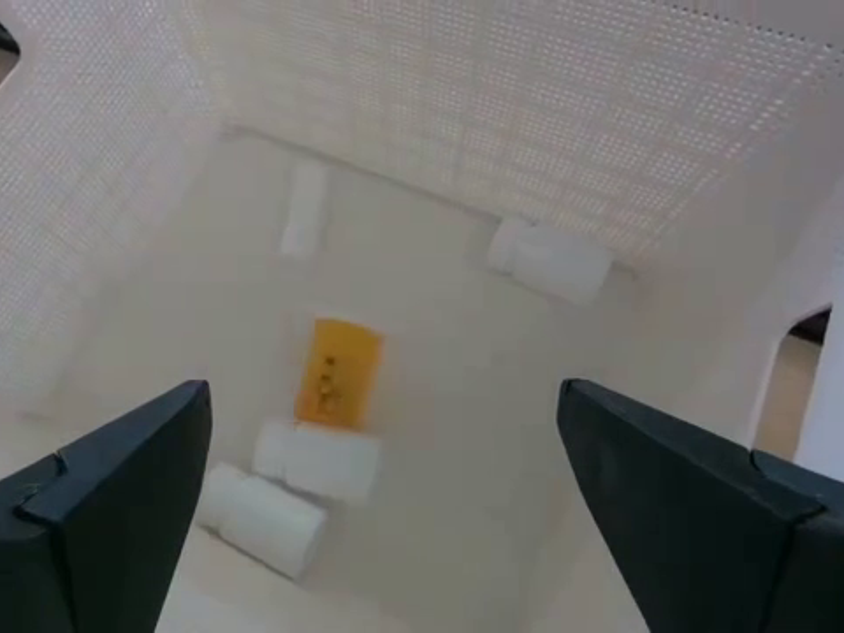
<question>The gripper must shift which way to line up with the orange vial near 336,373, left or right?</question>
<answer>left</answer>
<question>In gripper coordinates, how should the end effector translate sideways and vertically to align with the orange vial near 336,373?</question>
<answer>1.8 centimeters left; 10.5 centimeters down</answer>
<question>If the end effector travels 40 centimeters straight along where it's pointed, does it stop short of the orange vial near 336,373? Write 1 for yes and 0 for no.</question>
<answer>0</answer>
